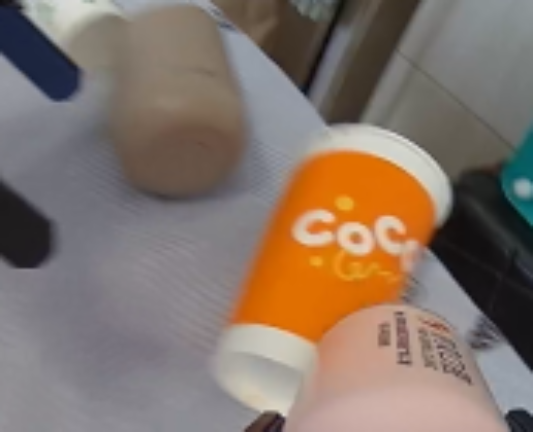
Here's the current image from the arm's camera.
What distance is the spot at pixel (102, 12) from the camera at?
361 mm

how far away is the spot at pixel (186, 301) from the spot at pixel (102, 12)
206 mm

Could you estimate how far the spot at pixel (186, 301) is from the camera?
293 mm

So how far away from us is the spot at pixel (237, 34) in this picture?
478 mm

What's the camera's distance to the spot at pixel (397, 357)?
121 mm

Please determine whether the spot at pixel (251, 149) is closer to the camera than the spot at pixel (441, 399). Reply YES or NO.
NO

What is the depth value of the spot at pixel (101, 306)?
277 mm

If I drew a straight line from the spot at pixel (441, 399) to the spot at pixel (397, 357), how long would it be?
20 mm

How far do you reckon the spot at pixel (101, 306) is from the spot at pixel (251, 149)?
155 mm

